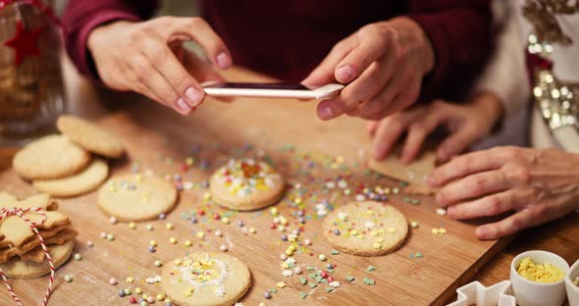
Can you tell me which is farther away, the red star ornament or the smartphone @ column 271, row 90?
The red star ornament.

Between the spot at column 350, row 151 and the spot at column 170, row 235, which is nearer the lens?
The spot at column 170, row 235.

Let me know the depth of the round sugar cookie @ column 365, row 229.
34.9 inches.

